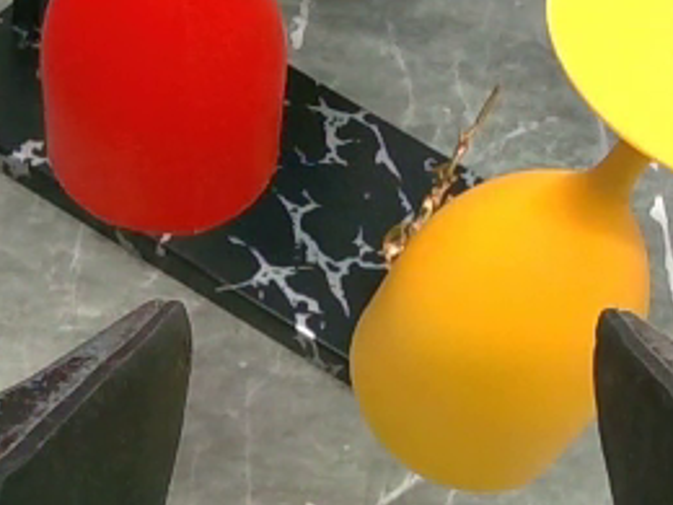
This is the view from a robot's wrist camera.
(1) Estimate the distance from the camera to the spot at (415, 42). Report lengths in centimetres. No need to be exact. Just the number.
Solution: 61
(2) Calculate the distance from the spot at (547, 42) to the spot at (415, 42). Report lengths in centimetres. No need to be exact. Just the number.
Solution: 9
(3) What's the depth to the spot at (583, 107) (centimetres)? No need to be exact. Just the number.
Solution: 62
(4) Estimate, in the real 3D scene, the distance from the spot at (539, 330) to the spot at (244, 397). Report lengths in centimetres. No need to be exact. Just the number.
Solution: 21
(5) Hey, which is nearer the camera, the spot at (11, 482) or the spot at (244, 397)?
Solution: spot at (11, 482)
(6) The spot at (355, 185) farther than the spot at (539, 330) by (centimetres)? No need to be exact. Just the number.
Solution: 25
(7) How far into the scene is the spot at (547, 42), counting from the camera (centimetres)? No need to be exact. Just the number.
Solution: 64
